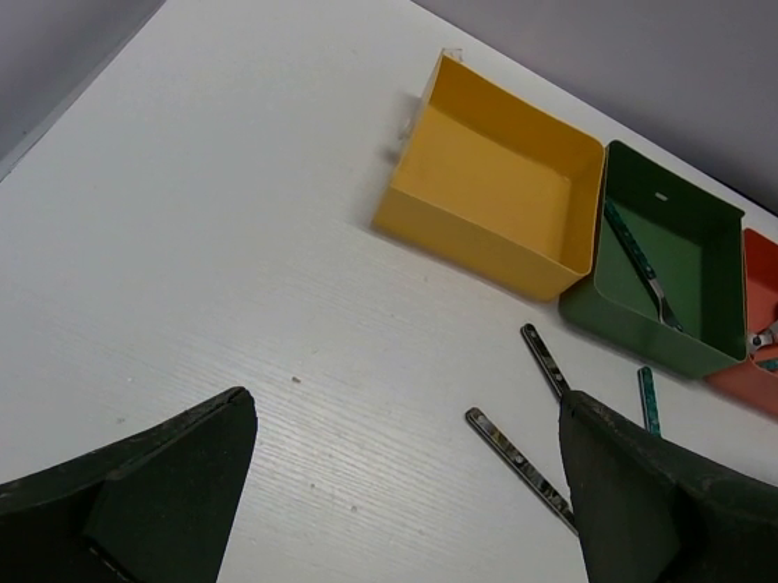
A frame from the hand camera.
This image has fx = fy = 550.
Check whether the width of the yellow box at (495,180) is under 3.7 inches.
no

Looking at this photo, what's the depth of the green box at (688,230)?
About 25.6 inches.

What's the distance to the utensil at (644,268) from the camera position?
It's 23.6 inches away.

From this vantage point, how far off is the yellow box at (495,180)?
It's roughly 22.7 inches from the lens.

